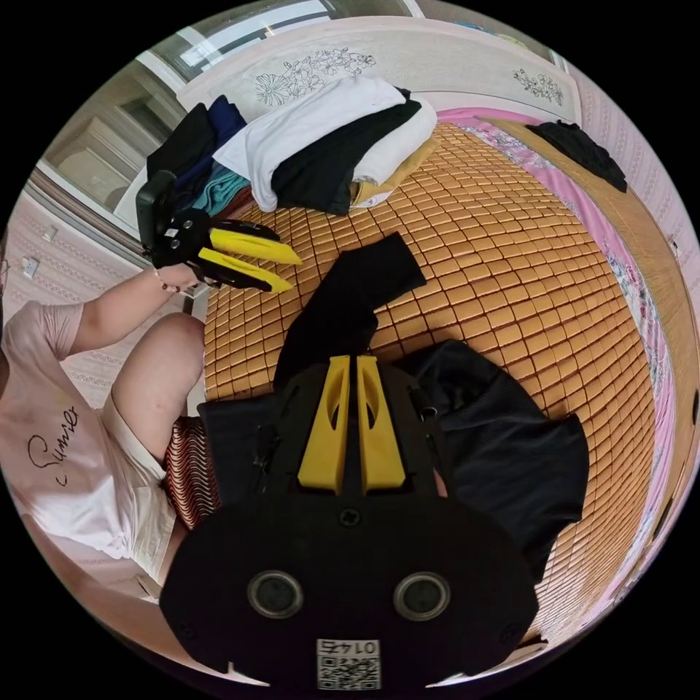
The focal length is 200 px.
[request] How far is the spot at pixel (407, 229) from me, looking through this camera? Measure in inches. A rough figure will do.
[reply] 13 in
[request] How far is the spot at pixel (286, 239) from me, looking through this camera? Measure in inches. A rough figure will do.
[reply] 15 in
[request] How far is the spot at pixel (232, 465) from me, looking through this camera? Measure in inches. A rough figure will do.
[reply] 12 in
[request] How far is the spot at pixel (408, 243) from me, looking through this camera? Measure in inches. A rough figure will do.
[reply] 12 in
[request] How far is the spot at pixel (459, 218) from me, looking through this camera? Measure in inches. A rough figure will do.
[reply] 12 in
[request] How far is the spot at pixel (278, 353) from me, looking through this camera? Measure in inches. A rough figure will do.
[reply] 13 in
